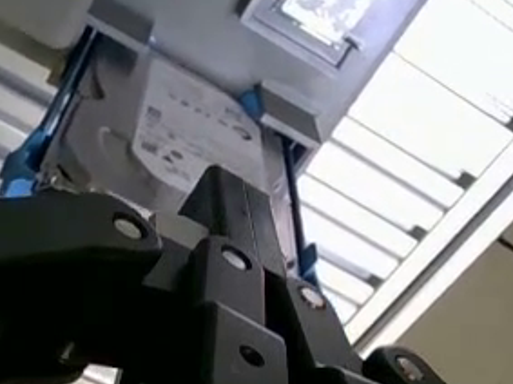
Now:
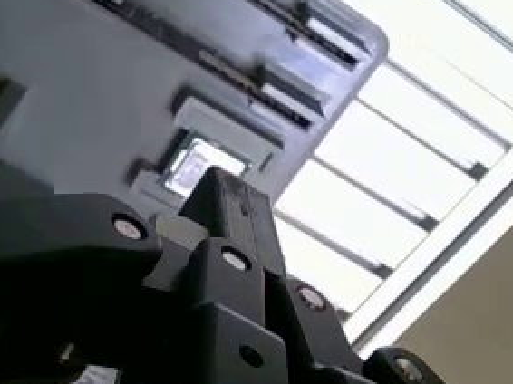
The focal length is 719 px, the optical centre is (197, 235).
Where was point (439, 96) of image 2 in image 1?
out of view
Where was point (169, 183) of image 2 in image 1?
[287, 6]
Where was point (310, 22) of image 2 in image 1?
out of view
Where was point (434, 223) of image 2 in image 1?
out of view
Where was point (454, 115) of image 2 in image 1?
out of view
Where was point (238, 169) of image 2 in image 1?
out of view
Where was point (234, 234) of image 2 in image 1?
moved
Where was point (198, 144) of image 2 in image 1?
out of view
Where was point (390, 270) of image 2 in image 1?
out of view
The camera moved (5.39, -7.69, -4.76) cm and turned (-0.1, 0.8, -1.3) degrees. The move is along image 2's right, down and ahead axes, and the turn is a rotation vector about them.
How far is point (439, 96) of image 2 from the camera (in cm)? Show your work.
In image 1: out of view, so can't triangulate
Estimated depth ≈ 36.7 cm
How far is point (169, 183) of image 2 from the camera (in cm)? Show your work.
In image 1: (287, 6)
Lens distortion: small
Without the rotation = (287, 6) rotated by (0.1, -0.8, 1.3) degrees = (282, 7)
Disparity in y = 7 − 183 = -176 px
Pixels from centre = 7 − 235 = -228 px
Depth = (focal length × move down − pixels from centre × move ahead) / disparity = (719 × (-7.69) − (-228) × (-4.76)) / (-176) = (-5529.11 − 1085.28) / (-176) = -6614.39 / (-176) = 37.6 cm
